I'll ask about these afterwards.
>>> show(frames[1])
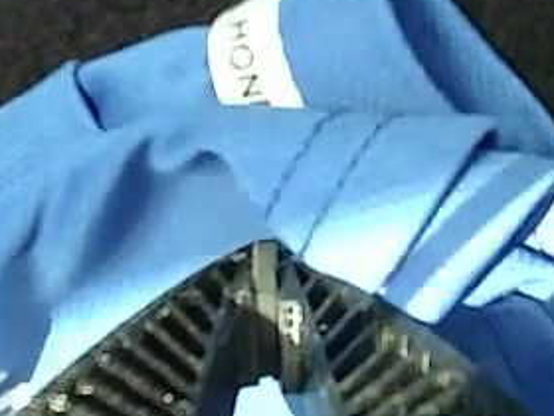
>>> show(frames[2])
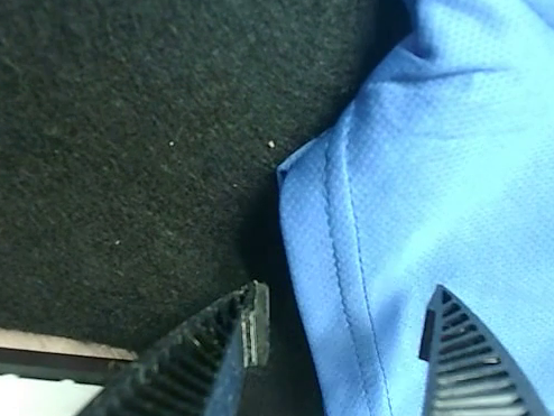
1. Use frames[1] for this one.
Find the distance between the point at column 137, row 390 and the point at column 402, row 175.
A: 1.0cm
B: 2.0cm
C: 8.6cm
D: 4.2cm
D
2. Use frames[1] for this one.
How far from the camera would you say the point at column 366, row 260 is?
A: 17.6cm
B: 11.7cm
B
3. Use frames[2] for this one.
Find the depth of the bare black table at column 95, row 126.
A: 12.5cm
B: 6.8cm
A
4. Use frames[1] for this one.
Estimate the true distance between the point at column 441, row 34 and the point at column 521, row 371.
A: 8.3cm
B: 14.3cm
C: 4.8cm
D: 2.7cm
C
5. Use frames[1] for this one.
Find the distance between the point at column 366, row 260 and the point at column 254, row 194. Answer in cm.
1.8cm
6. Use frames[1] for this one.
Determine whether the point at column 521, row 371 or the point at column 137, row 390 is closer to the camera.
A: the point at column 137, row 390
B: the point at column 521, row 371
A
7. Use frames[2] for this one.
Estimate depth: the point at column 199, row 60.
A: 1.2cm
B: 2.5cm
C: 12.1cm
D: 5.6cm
C
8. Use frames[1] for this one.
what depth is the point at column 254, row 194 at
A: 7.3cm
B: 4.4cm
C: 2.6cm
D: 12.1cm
D
